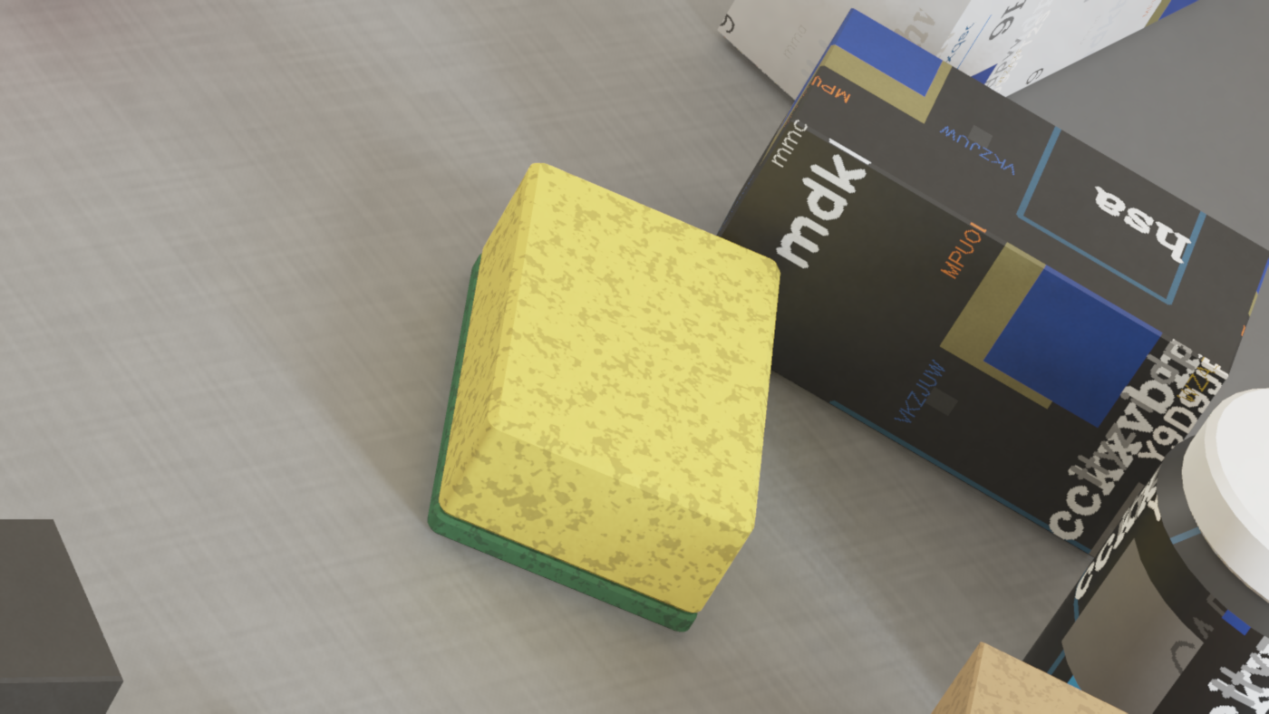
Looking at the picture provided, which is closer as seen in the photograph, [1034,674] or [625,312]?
[1034,674]

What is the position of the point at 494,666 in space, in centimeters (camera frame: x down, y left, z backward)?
(7.2, 3.3, -124.4)

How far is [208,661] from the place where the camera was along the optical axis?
1.202 m

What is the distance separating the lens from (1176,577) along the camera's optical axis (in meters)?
1.248

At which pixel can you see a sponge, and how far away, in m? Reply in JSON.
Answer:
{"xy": [608, 399], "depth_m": 1.271}

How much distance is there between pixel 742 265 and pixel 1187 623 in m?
0.158

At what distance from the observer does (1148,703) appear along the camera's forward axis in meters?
1.261

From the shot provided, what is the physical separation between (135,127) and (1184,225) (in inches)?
10.63

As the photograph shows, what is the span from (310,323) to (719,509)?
11.9 centimetres

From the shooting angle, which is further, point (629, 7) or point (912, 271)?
point (629, 7)

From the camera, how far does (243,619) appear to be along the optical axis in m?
1.218

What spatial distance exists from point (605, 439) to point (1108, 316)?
0.487 ft

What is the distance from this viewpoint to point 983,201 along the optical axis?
4.396ft

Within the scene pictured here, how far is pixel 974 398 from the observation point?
1.357 metres

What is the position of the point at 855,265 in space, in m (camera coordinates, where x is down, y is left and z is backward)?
(-0.023, -0.056, -1.347)

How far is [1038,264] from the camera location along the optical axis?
1.331 m

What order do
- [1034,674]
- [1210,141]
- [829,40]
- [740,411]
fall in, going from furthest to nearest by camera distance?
1. [1210,141]
2. [829,40]
3. [740,411]
4. [1034,674]

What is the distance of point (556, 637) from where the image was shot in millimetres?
1261
